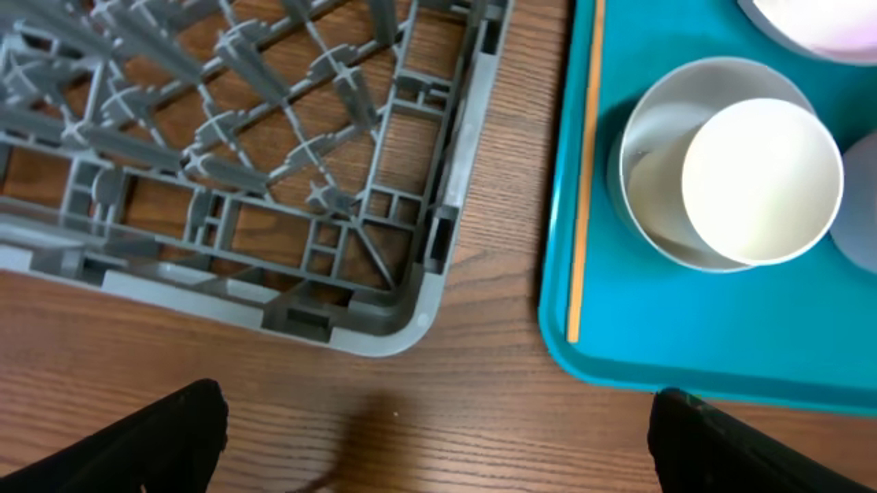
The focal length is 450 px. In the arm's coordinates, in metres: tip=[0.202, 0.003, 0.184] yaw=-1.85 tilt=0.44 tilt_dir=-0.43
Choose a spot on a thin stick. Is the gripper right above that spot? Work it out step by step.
Thin stick: pixel (583, 192)
Where the gripper would land: (422, 324)
Error right in the image ≈ 0.106 m
Error up in the image ≈ 0.067 m
Image right, in the arm's axes = (cos(yaw), sin(yaw)) = (cos(-1.85), sin(-1.85)) = (-0.276, -0.961)
Image up, in the arm's axes = (-sin(yaw), cos(yaw)) = (0.961, -0.276)
Move = error right × image right + error up × image up = 0.106 × (-0.276, -0.961) + 0.067 × (0.961, -0.276) = (0.035, -0.120) m
Target = tip + move = (0.202, 0.003) + (0.035, -0.120) = (0.237, -0.117) m
Length of the move = √(0.035² + (-0.120)²) = 0.125 m
Lined up (within 0.02 m)? 0.125 ≥ 0.02, so no
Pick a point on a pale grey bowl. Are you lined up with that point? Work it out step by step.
Pale grey bowl: pixel (651, 163)
Where the gripper would land: (422, 324)
Error right in the image ≈ 0.129 m
Error up in the image ≈ 0.079 m
Image right, in the arm's axes = (cos(yaw), sin(yaw)) = (cos(-1.85), sin(-1.85)) = (-0.276, -0.961)
Image up, in the arm's axes = (-sin(yaw), cos(yaw)) = (0.961, -0.276)
Move = error right × image right + error up × image up = 0.129 × (-0.276, -0.961) + 0.079 × (0.961, -0.276) = (0.040, -0.146) m
Target = tip + move = (0.202, 0.003) + (0.040, -0.146) = (0.242, -0.143) m
Length of the move = √(0.040² + (-0.146)²) = 0.151 m
Lined up (within 0.02 m)? 0.151 ≥ 0.02, so no
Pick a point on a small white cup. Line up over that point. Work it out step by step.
Small white cup: pixel (761, 178)
Where the gripper would land: (422, 324)
Error right in the image ≈ 0.159 m
Error up in the image ≈ 0.065 m
Image right, in the arm's axes = (cos(yaw), sin(yaw)) = (cos(-1.85), sin(-1.85)) = (-0.276, -0.961)
Image up, in the arm's axes = (-sin(yaw), cos(yaw)) = (0.961, -0.276)
Move = error right × image right + error up × image up = 0.159 × (-0.276, -0.961) + 0.065 × (0.961, -0.276) = (0.019, -0.171) m
Target = tip + move = (0.202, 0.003) + (0.019, -0.171) = (0.221, -0.168) m
Length of the move = √(0.019² + (-0.171)²) = 0.172 m
Lined up before the move (within 0.02 m)? 0.172 ≥ 0.02, so no
